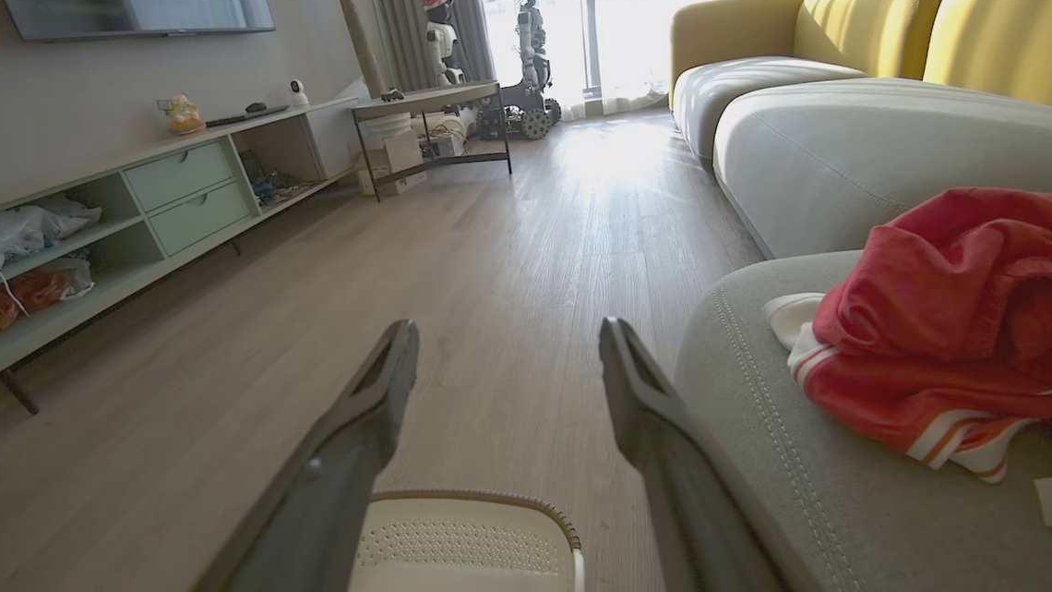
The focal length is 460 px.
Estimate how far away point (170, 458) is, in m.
0.887
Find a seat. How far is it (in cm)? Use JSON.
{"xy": [712, 85], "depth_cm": 176.5}
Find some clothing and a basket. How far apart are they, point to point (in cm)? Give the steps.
Clothing: pixel (942, 355), depth ≈ 22.6 cm
Basket: pixel (450, 539), depth ≈ 49.5 cm
Difference across the image ≈ 38.1 cm
Depth difference = 49.5 - 22.6 = 26.9 cm
Straight-line distance = sqrt(difference across the image^2 + depth difference^2) = sqrt(38.1^2 + 26.9^2) = 46.6 cm
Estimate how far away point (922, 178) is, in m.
0.611
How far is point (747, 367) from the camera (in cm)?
37.8
